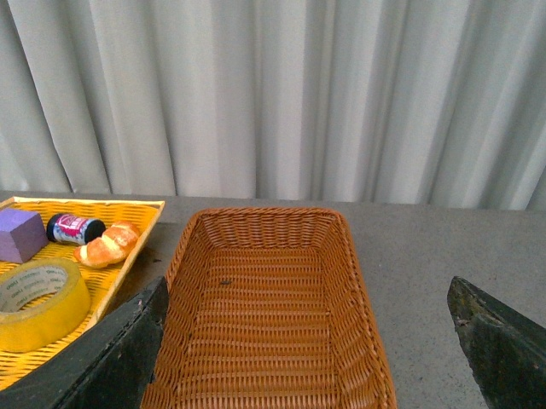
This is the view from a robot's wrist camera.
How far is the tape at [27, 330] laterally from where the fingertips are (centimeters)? left 28.6 cm
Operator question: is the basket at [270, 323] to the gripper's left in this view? yes
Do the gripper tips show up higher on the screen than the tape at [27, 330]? yes
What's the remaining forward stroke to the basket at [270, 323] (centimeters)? approx. 21.8 cm
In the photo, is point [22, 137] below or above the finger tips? above
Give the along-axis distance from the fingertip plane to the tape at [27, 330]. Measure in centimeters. approx. 18.3 cm
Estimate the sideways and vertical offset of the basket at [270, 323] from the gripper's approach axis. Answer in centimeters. left 1.3 cm, then down 26.5 cm
